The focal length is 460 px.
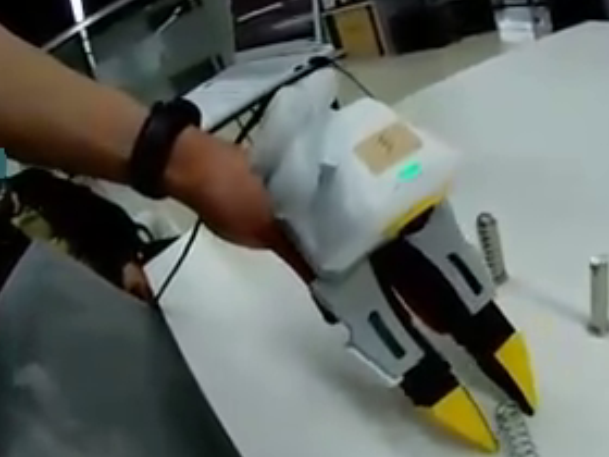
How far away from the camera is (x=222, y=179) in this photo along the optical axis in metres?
0.263

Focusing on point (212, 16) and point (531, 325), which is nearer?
point (531, 325)

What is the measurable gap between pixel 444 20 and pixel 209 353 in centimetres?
510.0

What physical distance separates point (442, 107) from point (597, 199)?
38.8 centimetres

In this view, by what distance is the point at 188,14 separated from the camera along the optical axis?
552.8cm

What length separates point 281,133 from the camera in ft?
0.561

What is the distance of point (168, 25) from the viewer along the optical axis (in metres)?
5.512

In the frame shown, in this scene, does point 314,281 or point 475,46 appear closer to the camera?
point 314,281

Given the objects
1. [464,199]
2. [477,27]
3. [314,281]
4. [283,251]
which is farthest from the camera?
[477,27]

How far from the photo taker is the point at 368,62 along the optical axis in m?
4.996

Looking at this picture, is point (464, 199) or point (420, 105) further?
point (420, 105)

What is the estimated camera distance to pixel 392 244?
23.7 cm

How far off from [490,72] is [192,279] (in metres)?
0.639

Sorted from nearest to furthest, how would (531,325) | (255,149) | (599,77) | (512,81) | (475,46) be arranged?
1. (255,149)
2. (531,325)
3. (599,77)
4. (512,81)
5. (475,46)

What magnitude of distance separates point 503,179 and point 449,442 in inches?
12.01

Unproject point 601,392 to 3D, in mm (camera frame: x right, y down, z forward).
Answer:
(165, 92, 209)

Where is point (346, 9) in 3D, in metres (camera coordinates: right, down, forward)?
(0.313, -2.526, 4.929)

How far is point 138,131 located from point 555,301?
1.010 feet

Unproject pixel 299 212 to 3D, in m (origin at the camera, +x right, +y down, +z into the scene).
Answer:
(-0.002, -0.007, 0.189)

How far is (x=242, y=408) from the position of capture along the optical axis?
33.3 centimetres

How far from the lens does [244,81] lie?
0.710 m

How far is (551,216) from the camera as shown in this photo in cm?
36.2

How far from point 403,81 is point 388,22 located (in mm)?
1342
